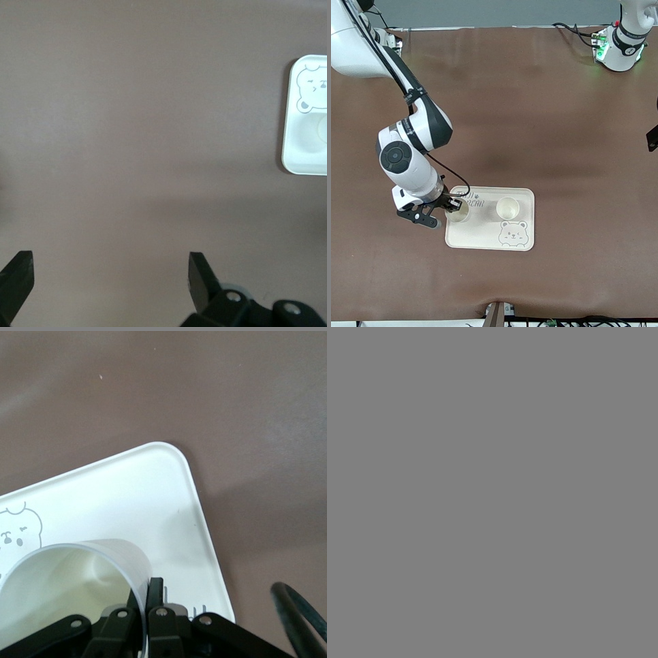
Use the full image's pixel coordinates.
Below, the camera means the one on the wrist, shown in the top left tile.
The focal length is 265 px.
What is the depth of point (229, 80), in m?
0.496
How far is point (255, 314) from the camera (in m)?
0.101
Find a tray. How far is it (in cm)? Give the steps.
Location: (308, 161)
Edges: (312, 54), (312, 174)
Size in the image = 174 − 54 = 120 px
True size ≈ 22.5 cm
Depth = focal length × true size / size in the image = 265 × 22.5 / 120 = 49.7 cm
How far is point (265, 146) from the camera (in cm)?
50.8
